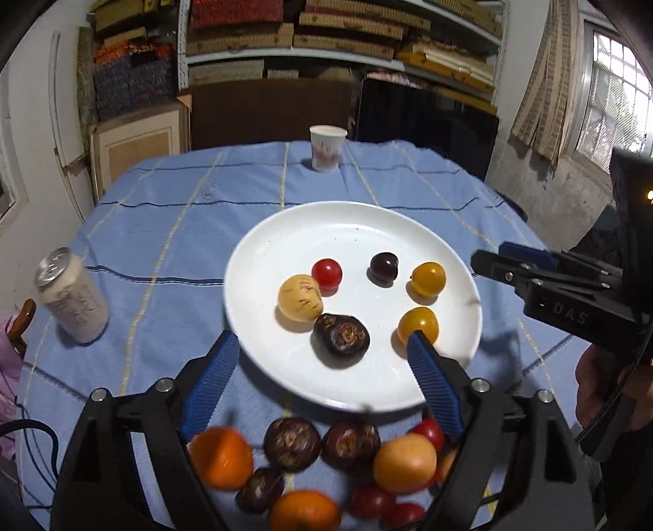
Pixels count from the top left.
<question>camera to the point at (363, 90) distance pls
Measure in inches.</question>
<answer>40.4</answer>
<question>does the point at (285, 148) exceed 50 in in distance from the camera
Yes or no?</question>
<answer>no</answer>
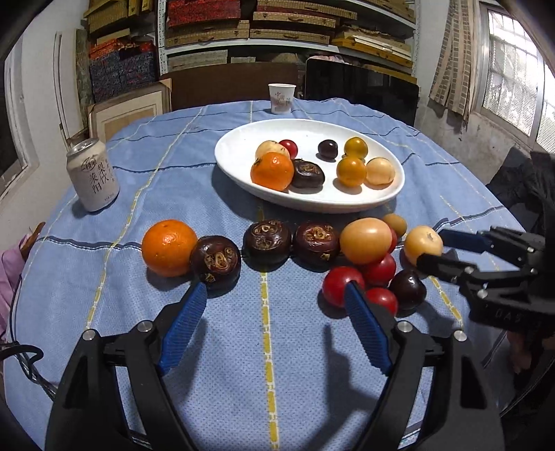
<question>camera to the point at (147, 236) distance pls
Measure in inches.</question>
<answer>5.5</answer>
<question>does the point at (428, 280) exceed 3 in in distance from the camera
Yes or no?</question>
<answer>yes</answer>
